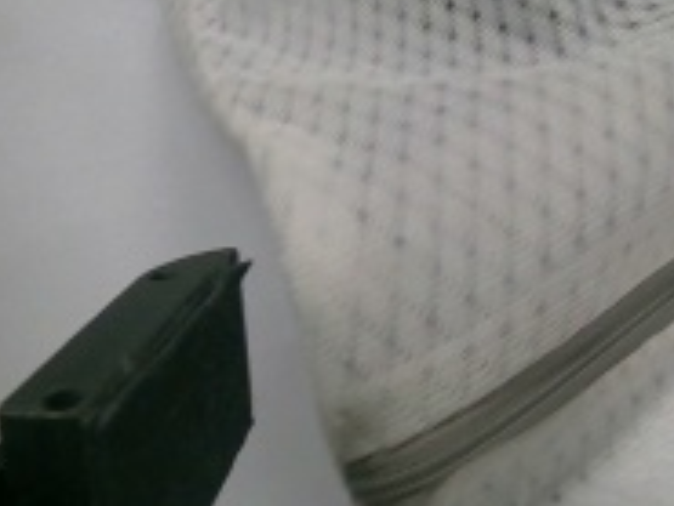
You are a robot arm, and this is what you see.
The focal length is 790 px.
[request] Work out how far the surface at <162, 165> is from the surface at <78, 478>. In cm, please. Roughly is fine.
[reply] approximately 16 centimetres
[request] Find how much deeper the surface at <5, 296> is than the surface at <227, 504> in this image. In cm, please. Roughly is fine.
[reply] approximately 4 centimetres
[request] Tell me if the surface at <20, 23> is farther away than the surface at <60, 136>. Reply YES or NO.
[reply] YES
